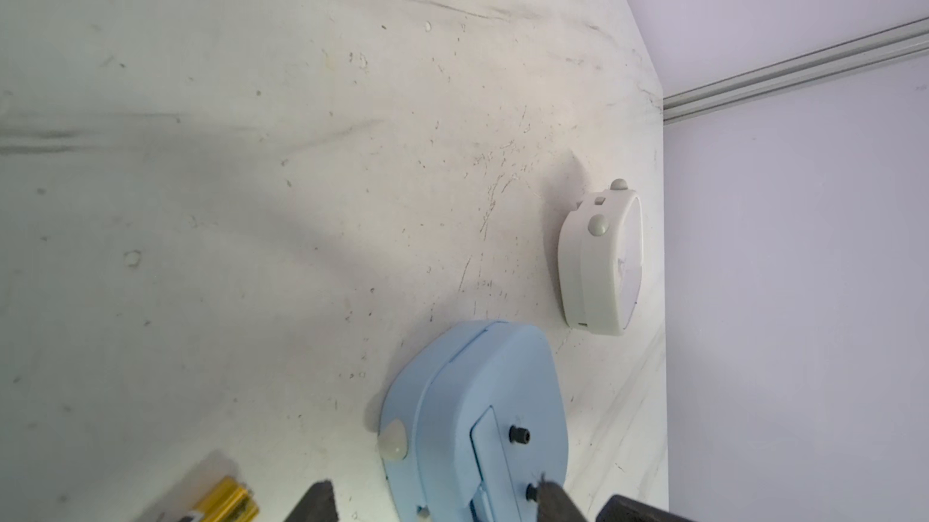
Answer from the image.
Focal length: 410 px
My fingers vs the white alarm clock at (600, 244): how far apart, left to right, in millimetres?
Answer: Probably 105 mm to the right.
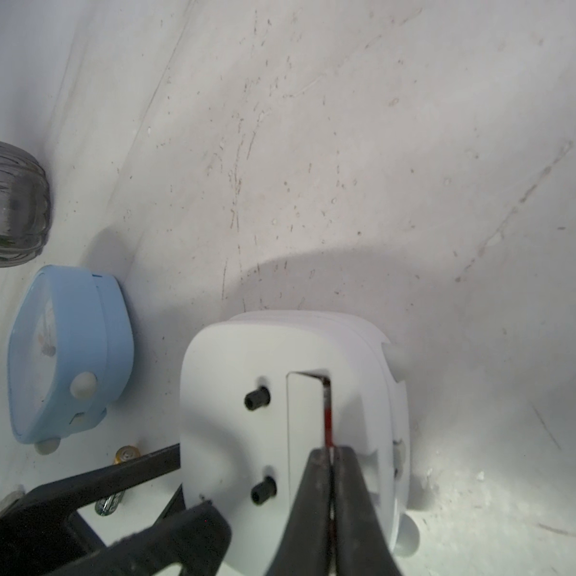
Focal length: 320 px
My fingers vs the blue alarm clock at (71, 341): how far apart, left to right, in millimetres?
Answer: Probably 146 mm to the left.
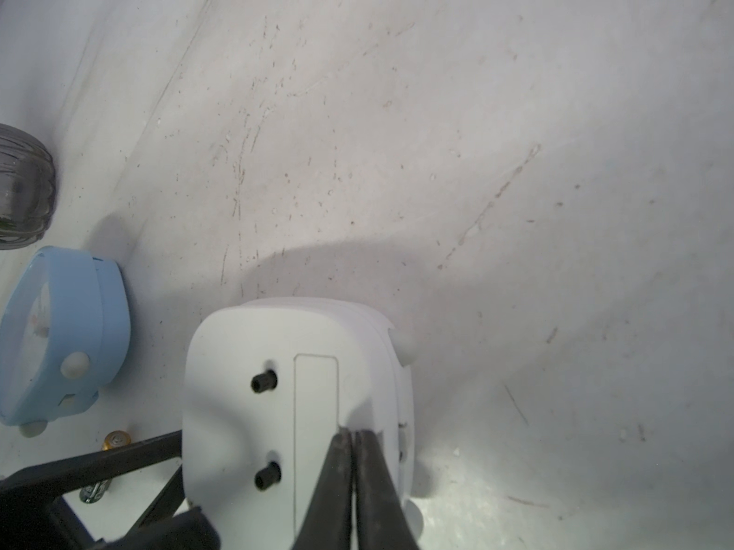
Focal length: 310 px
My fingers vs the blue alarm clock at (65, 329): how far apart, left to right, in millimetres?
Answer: Probably 161 mm to the left.
